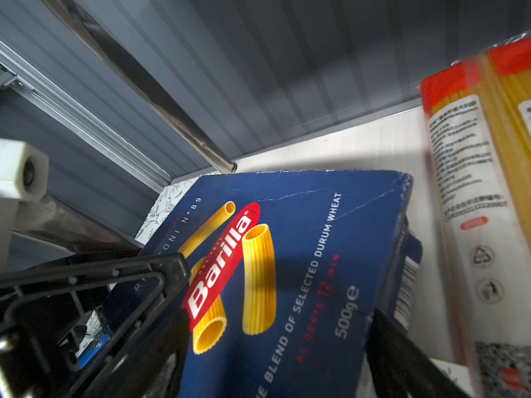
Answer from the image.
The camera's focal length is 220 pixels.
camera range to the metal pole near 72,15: 20.6 centimetres
